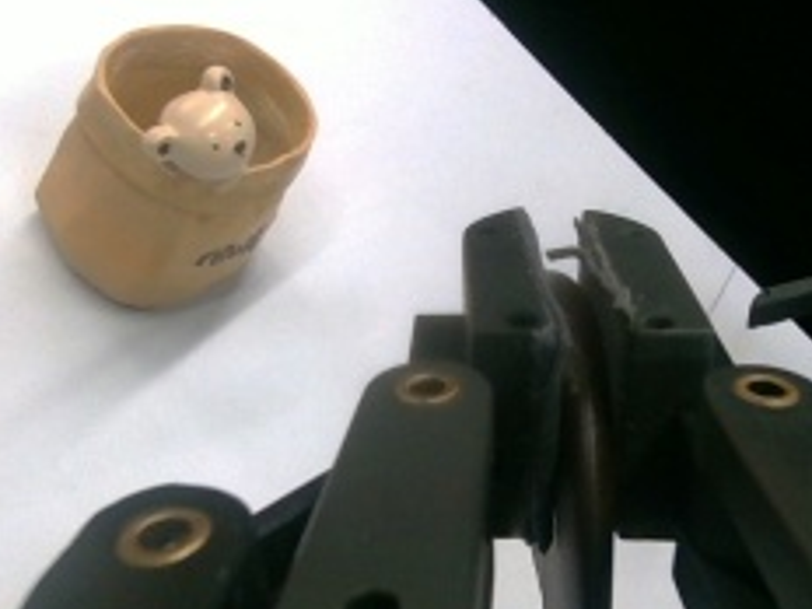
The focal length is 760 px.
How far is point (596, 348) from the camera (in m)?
0.097
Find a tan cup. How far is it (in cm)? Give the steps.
Location: (155, 236)
Opposite edges: (108, 296), (236, 39)
Span in pixels = sqrt((236 - 108)^2 + (296 - 39)^2) = 287 px
Actual span: about 10.7 cm
Distance from the camera = focal length * actual span / span in pixels = 760 * 10.7 / 287 = 28.3 cm
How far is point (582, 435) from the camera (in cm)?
8.9
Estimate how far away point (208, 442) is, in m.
0.281
